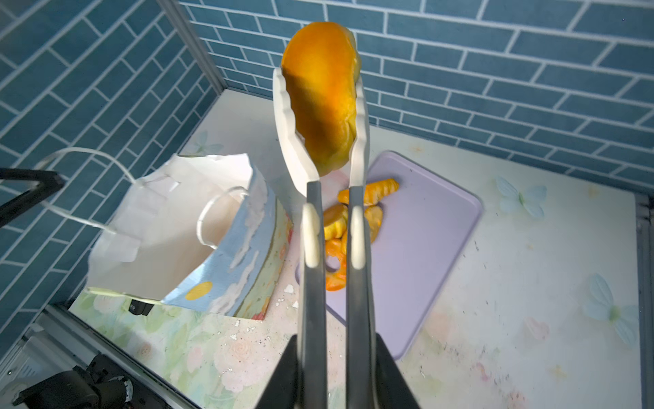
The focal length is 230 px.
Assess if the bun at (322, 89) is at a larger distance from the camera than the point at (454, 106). No
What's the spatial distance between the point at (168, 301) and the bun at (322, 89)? 26.9 cm
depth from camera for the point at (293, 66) 12.8 cm
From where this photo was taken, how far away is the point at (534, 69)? 39.9 cm
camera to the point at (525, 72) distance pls 40.9 cm
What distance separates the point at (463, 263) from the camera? 48.9 cm
